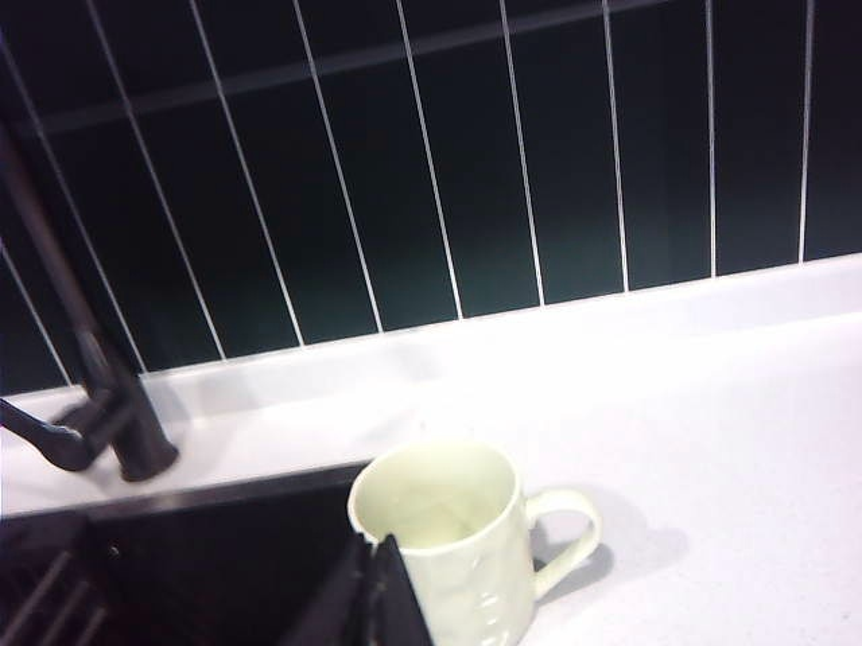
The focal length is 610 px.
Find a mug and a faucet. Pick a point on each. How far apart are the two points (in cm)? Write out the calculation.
Mug: at (447, 497), depth ≈ 36.8 cm
Faucet: at (115, 416), depth ≈ 49.9 cm
Gap across the image ≈ 26.9 cm
Depth gap = 49.9 − 36.8 = 13.1 cm
Distance = √(gap across the image² + depth gap²) = √(26.9² + 13.1²) = 29.9 cm
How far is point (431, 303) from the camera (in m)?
0.57
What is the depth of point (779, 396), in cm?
48.0
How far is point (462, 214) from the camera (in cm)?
53.7
